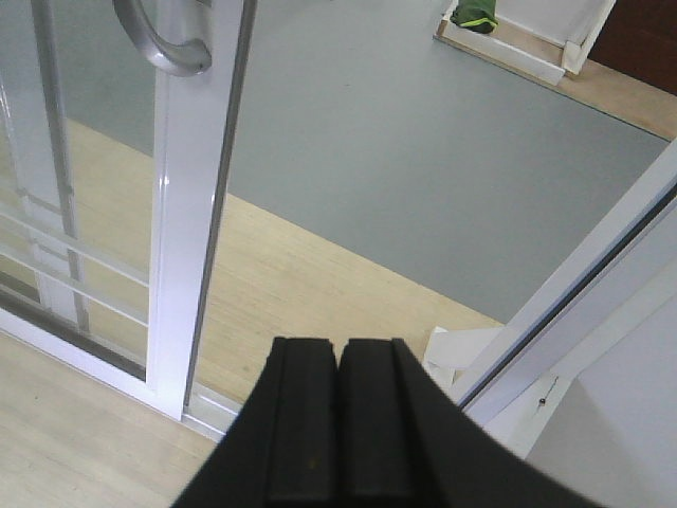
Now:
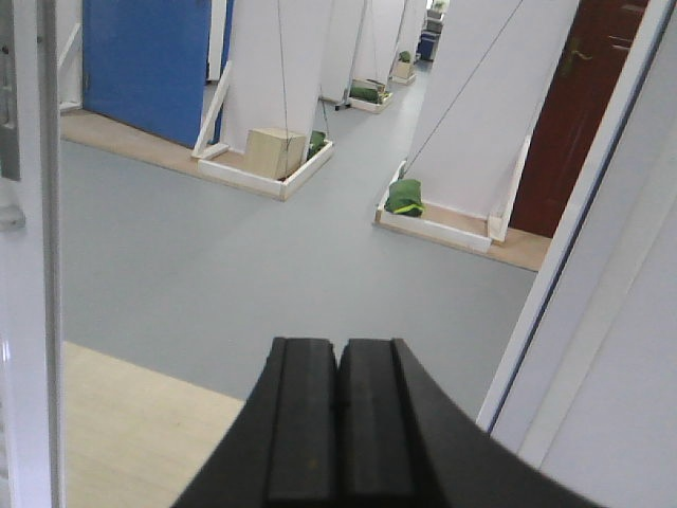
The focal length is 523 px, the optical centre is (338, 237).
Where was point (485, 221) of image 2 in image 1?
[561, 48]
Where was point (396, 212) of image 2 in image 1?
[463, 25]
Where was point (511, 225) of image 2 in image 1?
[591, 57]
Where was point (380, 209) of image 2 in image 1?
[445, 19]
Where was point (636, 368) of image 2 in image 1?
out of view
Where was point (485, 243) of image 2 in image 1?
[556, 75]
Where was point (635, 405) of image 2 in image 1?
out of view
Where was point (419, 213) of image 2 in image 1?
[490, 29]
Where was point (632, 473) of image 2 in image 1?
out of view
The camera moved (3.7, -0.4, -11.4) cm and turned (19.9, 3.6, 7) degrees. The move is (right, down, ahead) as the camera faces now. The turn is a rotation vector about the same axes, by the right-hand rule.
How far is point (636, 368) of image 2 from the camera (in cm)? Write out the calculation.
Same point in image 1: out of view, so can't triangulate
Depth ≈ 51.5 cm
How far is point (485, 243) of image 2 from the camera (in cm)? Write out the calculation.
Same point in image 1: (556, 75)
Lens distortion: small
With the camera's turn undone = (556, 75) rotated by (-19.9, -3.6, -7) degrees = (499, 241)
Disparity in x = 499 − 485 = 14 px
Pixels from centre = 499 − 338 = 161 px
Depth = (focal length × move right − pixels from centre × move ahead) / disparity = (523 × 3.7 − 161 × (-11.4)) / 14 = (1935.1 − (-1835.4)) / 14 = 3770.5 / 14 = 269.3 cm
